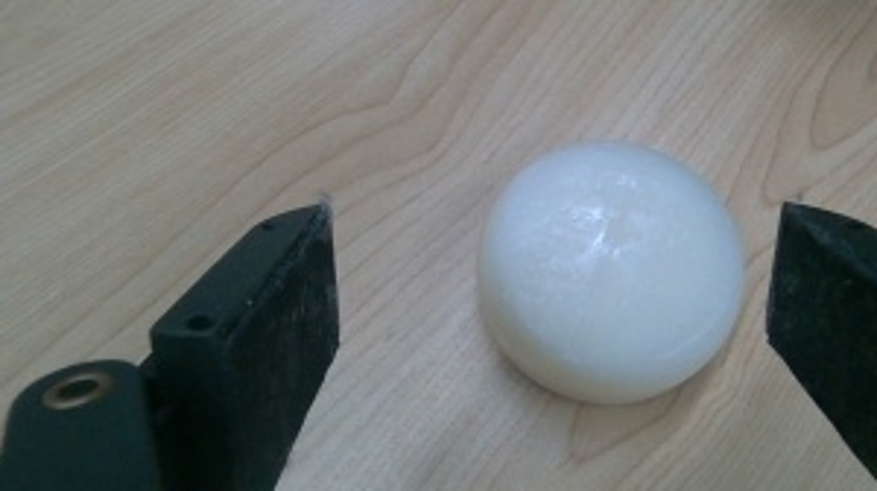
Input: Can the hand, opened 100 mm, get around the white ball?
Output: Yes
